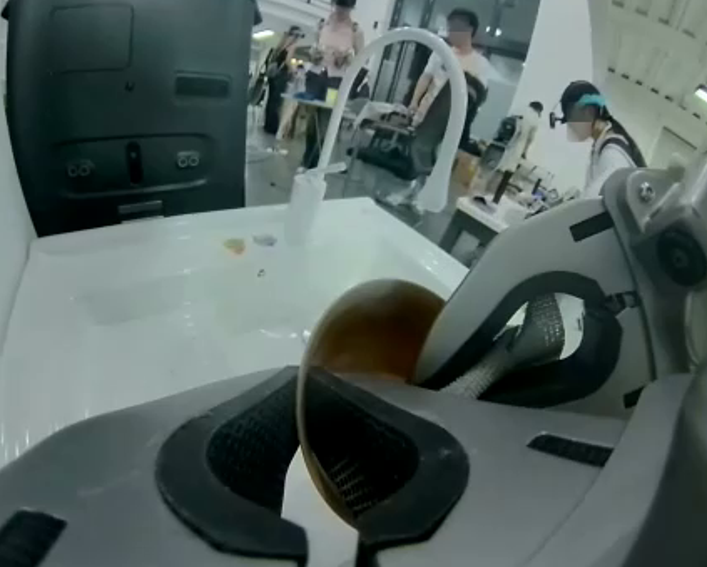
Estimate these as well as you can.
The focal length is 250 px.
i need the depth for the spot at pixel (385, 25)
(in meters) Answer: 3.937
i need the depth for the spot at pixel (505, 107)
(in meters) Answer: 3.330
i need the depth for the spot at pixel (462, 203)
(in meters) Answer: 1.053
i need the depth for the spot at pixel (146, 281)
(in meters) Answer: 0.275
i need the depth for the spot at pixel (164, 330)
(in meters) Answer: 0.268
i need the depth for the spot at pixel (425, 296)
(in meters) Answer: 0.153
